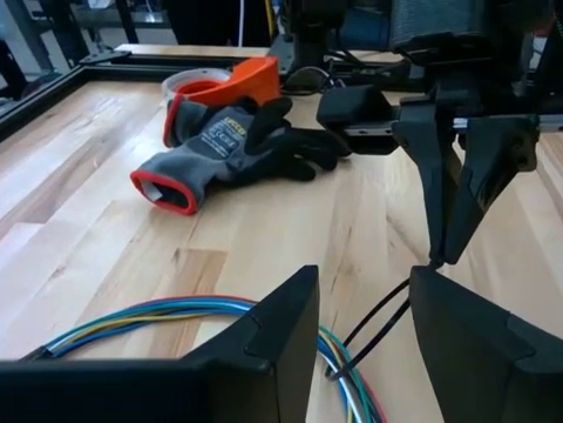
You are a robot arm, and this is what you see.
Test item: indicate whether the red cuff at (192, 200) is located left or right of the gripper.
Left.

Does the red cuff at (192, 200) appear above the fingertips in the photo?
Yes.

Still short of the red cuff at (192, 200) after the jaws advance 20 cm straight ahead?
Yes.

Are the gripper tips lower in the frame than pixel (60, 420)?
No.

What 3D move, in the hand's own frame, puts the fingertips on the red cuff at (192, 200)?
14.5 cm left, 5.6 cm down, 25.1 cm forward.

